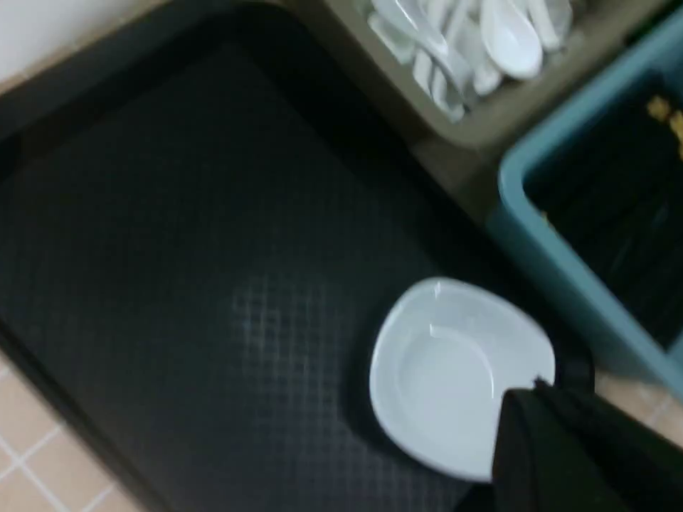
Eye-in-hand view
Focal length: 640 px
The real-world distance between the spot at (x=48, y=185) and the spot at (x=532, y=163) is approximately 31 centimetres.
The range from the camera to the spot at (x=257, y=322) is 43 centimetres.
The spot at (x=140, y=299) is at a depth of 41 centimetres.
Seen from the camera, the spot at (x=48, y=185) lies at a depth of 40 centimetres.
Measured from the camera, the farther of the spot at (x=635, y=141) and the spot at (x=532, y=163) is the spot at (x=635, y=141).
